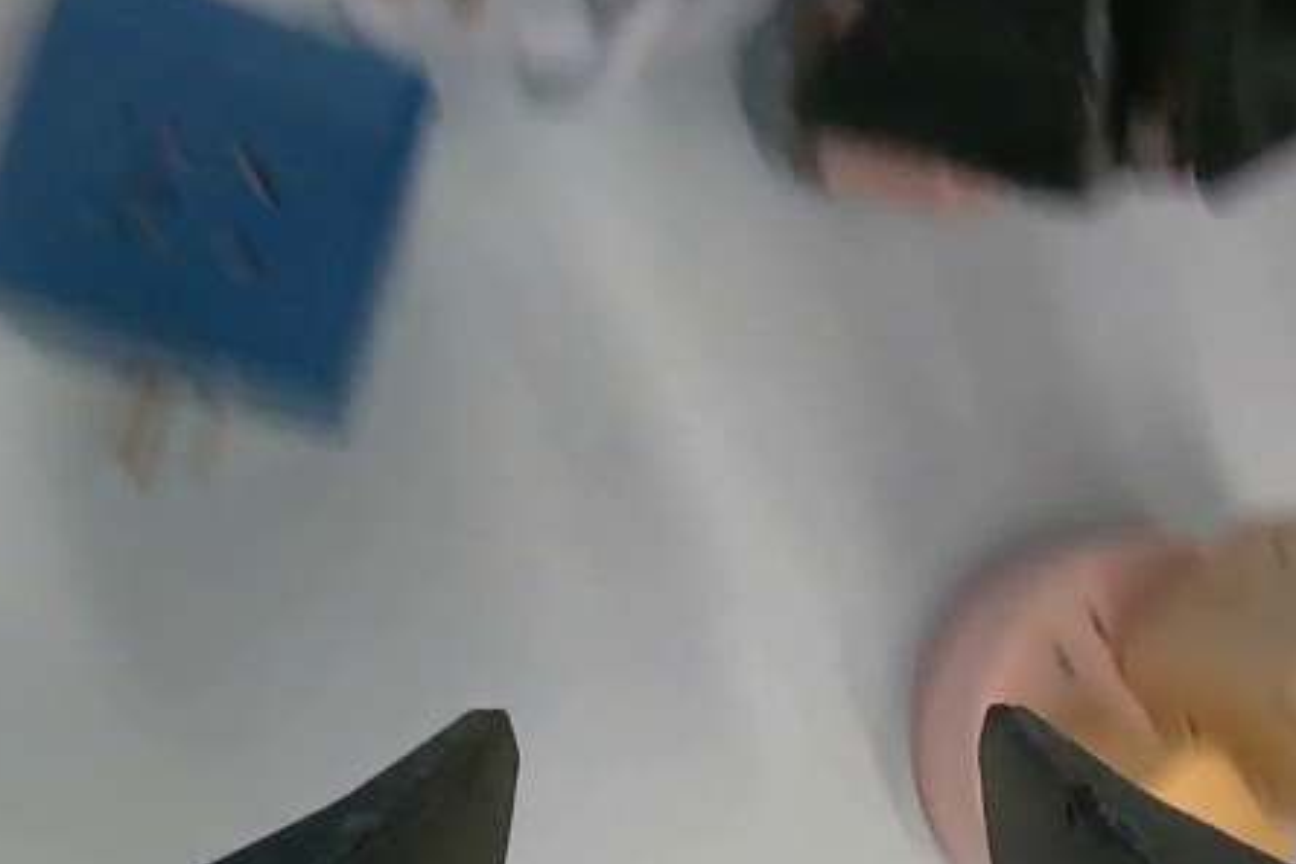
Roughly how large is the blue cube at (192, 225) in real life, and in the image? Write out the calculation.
Physical size ≈ 5.8 cm
Endpoints: (141, 364), (268, 22)
Apparent size = √((268 - 141)² + (364 - 22)²) = 365 px
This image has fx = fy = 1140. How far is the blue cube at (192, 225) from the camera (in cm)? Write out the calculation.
Depth = focal length · physical size / apparent size = 1140 · 5.8 / 365 = 18.1 cm
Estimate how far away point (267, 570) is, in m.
0.234
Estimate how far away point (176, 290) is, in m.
0.179
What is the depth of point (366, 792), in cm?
11.3
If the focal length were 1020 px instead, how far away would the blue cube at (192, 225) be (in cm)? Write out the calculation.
Depth = focal length · physical size / apparent size = 1020 · 5.8 / 365 = 16.2 cm
